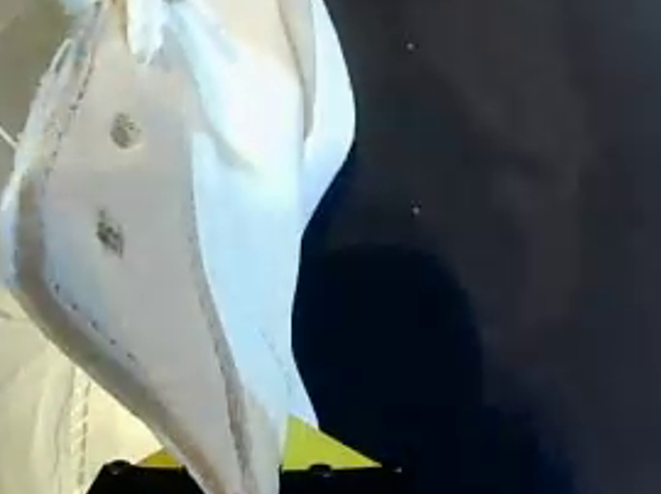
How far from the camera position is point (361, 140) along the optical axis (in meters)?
0.185

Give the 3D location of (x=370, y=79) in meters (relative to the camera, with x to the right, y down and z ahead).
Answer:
(0.016, -0.063, 0.187)

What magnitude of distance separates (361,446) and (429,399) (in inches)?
1.16

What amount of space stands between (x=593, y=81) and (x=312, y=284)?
14.0cm

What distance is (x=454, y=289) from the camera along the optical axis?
0.593 feet

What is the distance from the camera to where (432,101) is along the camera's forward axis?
0.186 metres

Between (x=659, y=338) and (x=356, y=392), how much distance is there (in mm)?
125

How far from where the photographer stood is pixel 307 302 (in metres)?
0.181

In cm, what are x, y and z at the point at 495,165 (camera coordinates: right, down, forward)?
(6.2, -3.0, 18.3)

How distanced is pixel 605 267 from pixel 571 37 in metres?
0.094

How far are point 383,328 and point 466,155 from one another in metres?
0.070

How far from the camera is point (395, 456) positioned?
17.6 cm

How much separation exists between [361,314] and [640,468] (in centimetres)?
13.8

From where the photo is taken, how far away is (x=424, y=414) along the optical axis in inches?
6.99

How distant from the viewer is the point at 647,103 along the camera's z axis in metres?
0.183

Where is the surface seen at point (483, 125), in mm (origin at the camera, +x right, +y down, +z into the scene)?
(58, -45, 185)

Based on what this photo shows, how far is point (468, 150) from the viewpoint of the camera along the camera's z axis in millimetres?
184

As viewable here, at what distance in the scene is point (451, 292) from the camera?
0.593 ft
